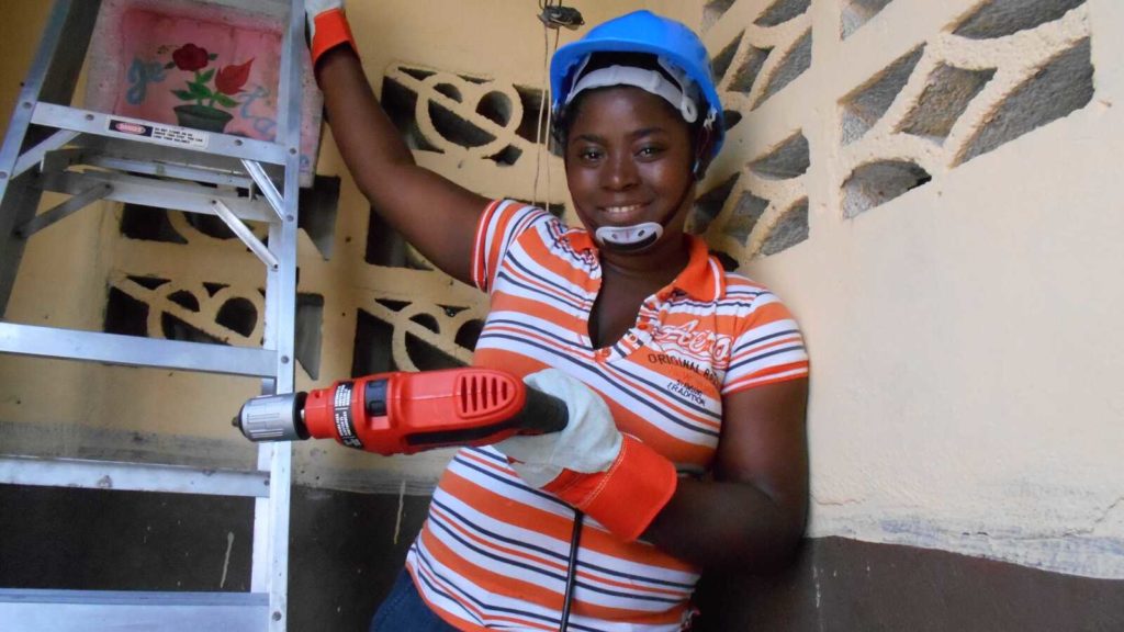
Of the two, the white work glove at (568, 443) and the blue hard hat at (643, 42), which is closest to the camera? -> the white work glove
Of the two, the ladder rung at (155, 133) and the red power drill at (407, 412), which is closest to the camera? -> the red power drill
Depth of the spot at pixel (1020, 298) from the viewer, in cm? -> 116.8 cm
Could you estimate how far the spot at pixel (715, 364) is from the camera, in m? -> 1.509 m
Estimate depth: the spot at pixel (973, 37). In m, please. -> 1.300 m
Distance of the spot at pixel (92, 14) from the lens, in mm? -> 1787 mm
